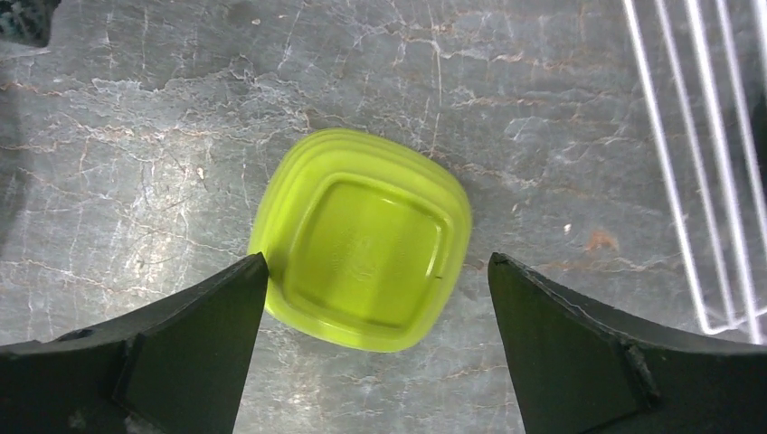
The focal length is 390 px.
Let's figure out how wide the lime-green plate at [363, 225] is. approx. 8.7 cm
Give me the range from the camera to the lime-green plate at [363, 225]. approx. 15.2 cm
